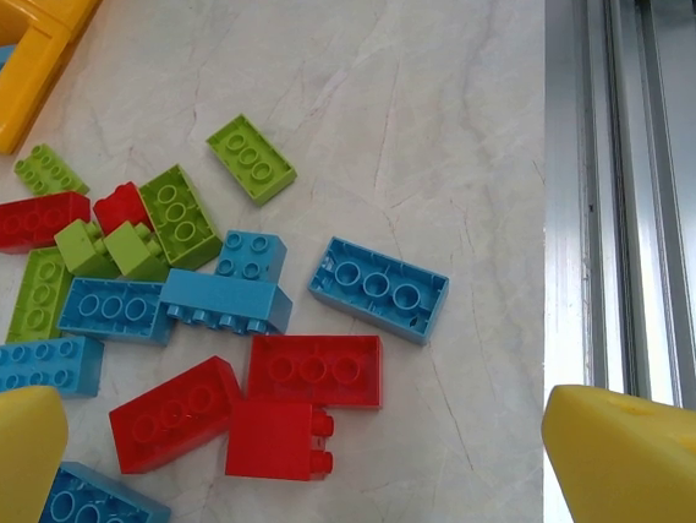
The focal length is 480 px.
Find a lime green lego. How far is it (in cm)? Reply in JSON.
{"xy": [251, 158], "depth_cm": 31.3}
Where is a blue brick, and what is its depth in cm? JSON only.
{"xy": [66, 363], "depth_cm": 26.8}
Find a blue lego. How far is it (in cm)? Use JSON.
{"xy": [104, 309], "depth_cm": 27.4}
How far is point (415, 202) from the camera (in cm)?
27.8
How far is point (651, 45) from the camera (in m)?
0.288
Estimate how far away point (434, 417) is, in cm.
22.6
